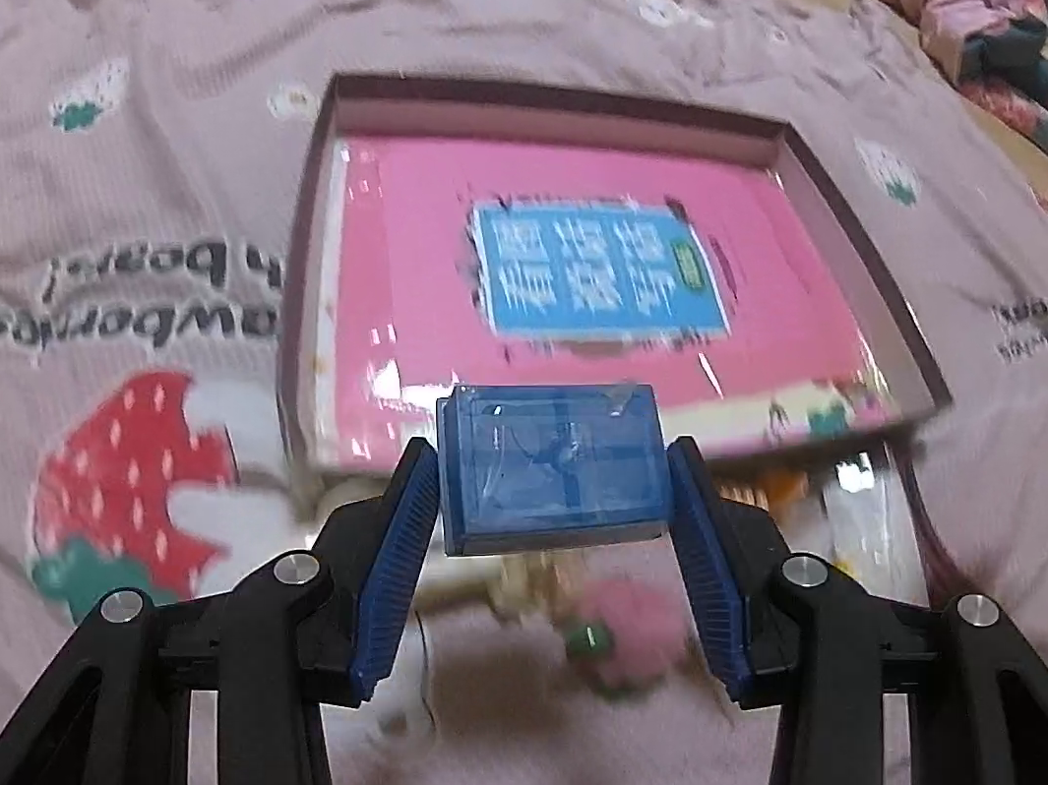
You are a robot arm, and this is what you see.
width of the small blue box seen at (x=567, y=465) in scene (inches): 1.6
